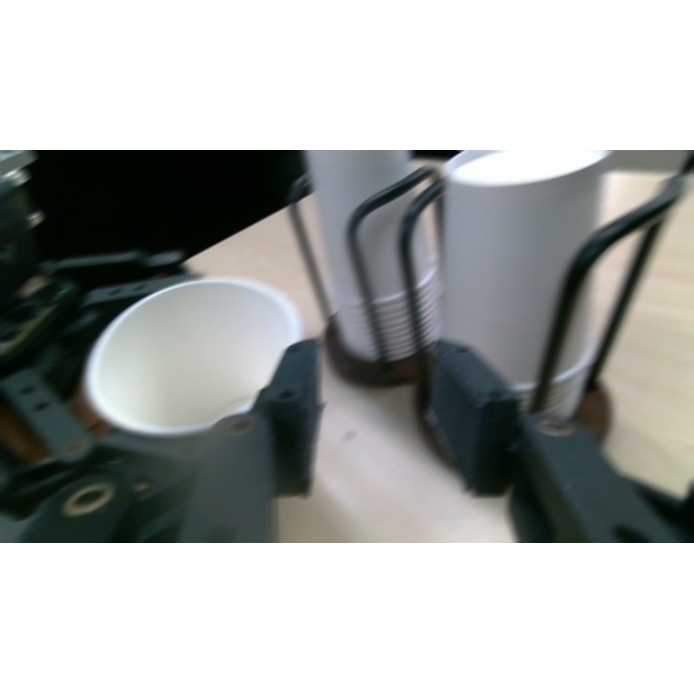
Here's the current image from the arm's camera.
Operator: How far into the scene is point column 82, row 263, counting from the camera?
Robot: Looks like 16.1 cm.
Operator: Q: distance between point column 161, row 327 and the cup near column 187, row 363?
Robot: It's about 2.0 cm.
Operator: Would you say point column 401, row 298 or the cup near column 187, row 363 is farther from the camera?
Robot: The more distant is point column 401, row 298.
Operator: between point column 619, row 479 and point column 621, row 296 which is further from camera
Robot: Point column 621, row 296 is farther.
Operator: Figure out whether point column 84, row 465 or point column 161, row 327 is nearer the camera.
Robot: Closer: point column 84, row 465
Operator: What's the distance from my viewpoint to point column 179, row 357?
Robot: I'd say 16.2 cm.
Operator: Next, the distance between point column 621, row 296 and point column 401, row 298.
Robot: Roughly 10.9 cm in a straight line.
